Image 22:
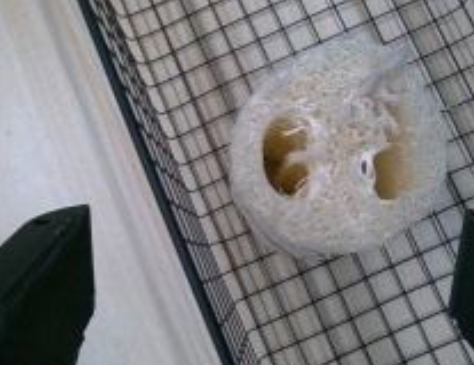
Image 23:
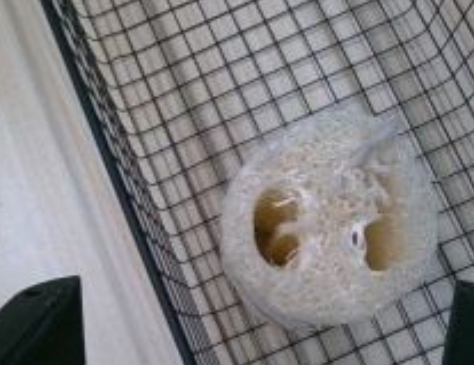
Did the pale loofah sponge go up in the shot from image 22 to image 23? no
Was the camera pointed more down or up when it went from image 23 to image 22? down
